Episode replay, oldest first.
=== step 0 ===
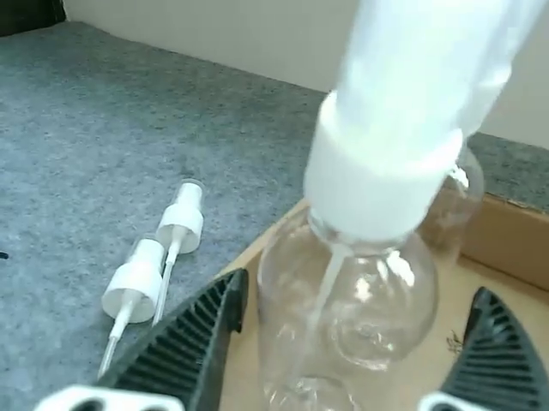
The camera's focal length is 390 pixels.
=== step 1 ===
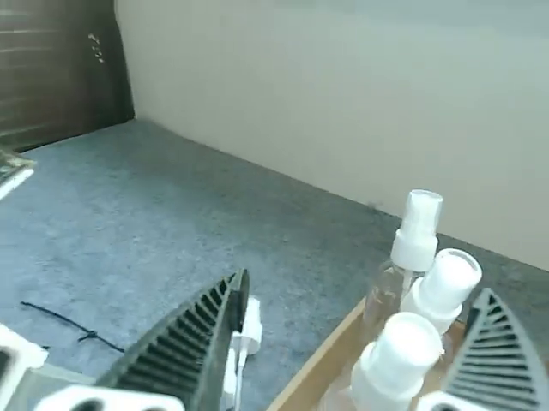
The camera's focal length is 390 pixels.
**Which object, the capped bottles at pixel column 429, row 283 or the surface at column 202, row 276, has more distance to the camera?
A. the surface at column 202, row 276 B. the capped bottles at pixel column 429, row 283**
A

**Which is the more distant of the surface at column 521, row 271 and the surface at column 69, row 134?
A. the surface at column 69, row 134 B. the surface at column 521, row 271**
A

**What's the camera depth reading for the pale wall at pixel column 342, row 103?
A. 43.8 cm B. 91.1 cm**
A

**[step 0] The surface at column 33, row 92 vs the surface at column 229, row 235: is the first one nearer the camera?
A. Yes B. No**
B

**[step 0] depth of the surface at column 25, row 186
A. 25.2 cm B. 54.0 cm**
A

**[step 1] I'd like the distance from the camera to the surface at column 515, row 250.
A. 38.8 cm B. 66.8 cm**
A

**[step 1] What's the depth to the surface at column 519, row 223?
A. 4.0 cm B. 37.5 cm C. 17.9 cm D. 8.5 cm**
B

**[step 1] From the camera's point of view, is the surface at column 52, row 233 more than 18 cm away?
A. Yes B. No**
A

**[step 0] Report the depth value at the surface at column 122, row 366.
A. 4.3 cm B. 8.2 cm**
B

